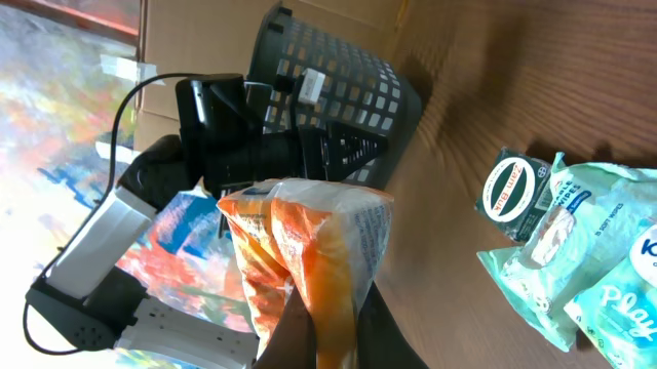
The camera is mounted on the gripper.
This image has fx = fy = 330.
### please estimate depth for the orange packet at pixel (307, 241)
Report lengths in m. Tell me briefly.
0.078 metres or so.

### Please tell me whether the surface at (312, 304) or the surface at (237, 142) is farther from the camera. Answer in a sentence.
The surface at (237, 142) is further.

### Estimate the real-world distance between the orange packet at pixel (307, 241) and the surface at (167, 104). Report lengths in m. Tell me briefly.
Estimated: 0.969 metres.

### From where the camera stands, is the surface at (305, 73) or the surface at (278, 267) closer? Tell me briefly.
Looks like the surface at (278, 267).

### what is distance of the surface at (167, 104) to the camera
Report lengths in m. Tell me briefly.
0.914 metres or so.

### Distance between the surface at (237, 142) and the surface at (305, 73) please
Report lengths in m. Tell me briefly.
roughly 0.113 metres

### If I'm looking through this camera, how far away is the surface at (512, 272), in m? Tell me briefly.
0.231 metres or so.

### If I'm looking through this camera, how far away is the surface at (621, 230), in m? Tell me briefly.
0.185 metres, roughly.

